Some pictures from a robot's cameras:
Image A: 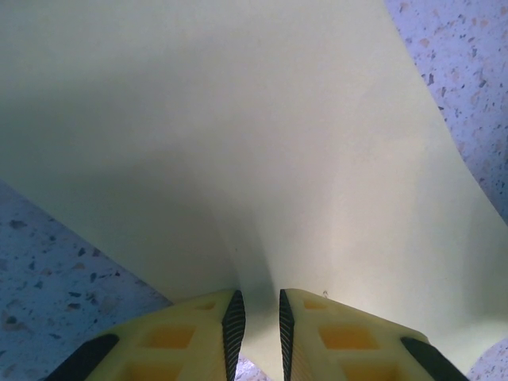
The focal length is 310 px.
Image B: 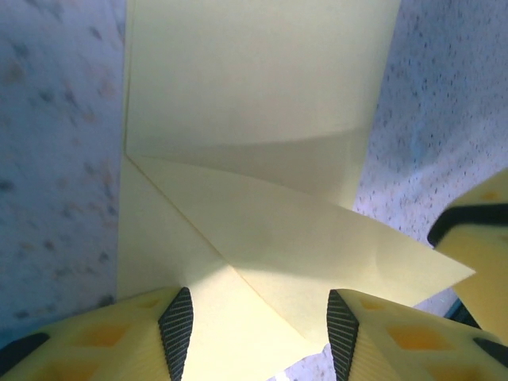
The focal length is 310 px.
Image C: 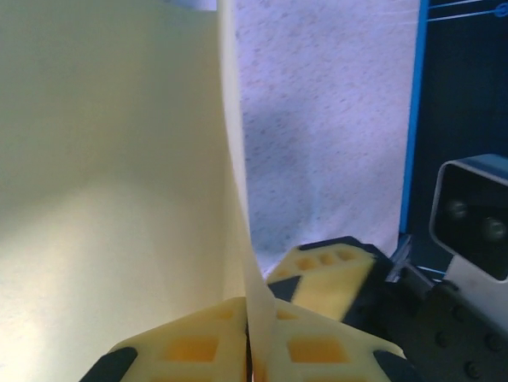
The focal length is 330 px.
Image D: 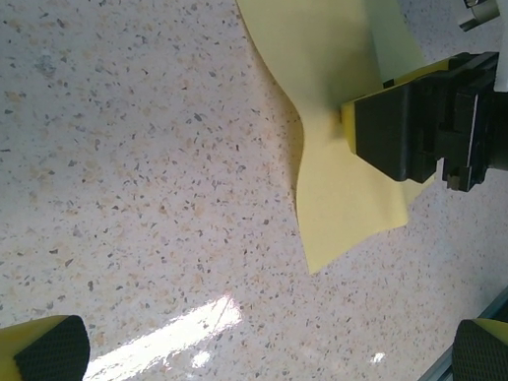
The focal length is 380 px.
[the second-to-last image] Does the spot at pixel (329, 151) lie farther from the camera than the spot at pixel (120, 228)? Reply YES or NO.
YES
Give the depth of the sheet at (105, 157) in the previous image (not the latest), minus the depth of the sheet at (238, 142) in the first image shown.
1.9 inches
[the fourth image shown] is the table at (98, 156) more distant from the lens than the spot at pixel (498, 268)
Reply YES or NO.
NO
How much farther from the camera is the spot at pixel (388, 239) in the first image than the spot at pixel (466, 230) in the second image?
0.8 inches
